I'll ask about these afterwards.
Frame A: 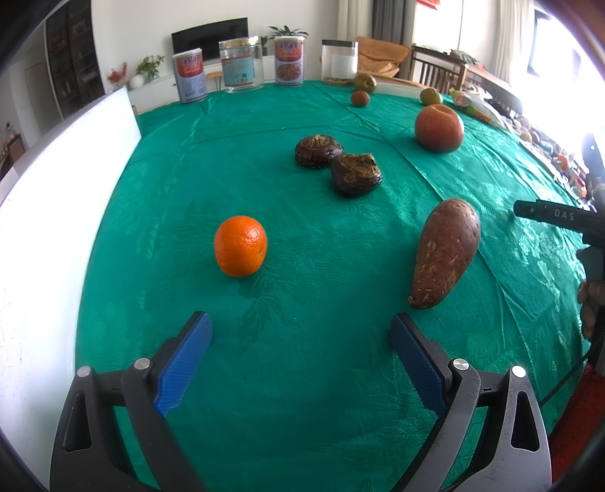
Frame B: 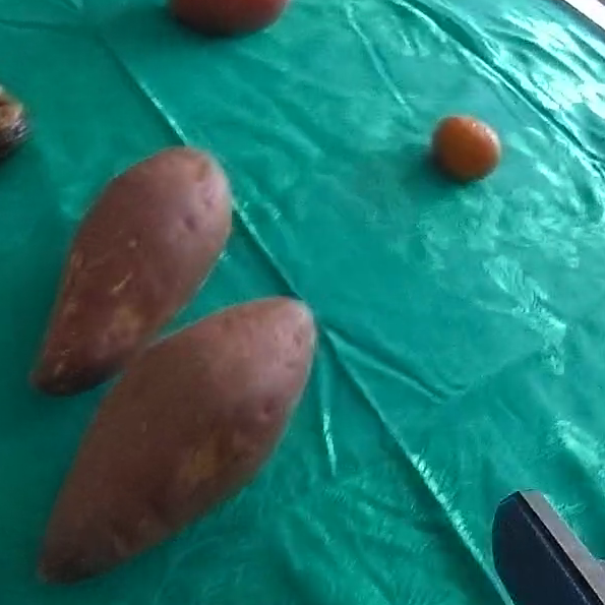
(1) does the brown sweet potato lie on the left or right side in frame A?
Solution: right
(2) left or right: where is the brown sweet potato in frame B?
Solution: left
